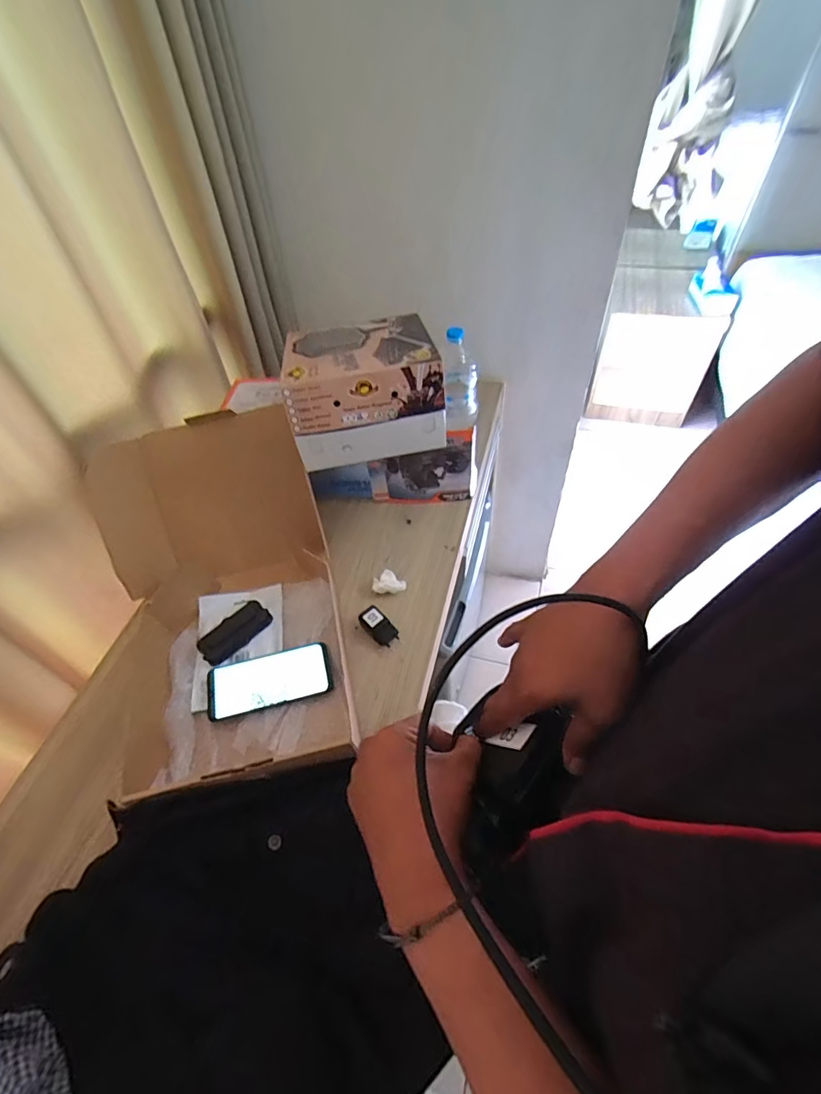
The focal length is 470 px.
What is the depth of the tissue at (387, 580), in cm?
77.7
